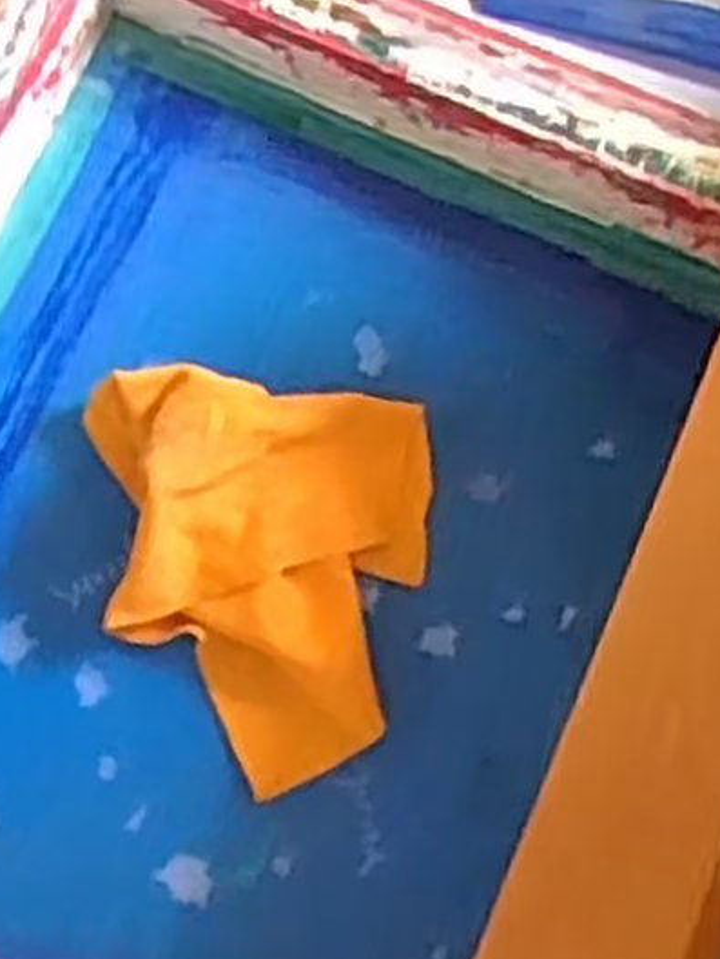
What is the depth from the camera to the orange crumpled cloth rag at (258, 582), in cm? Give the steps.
Edges: (255, 383), (255, 801)
True size across the view: about 13.5 cm
Size in pixels = 801 - 383 = 418 px
Focal length: about 1440 px
Depth = focal length * true size / size in pixels = 1440 * 13.5 / 418 = 46.5 cm
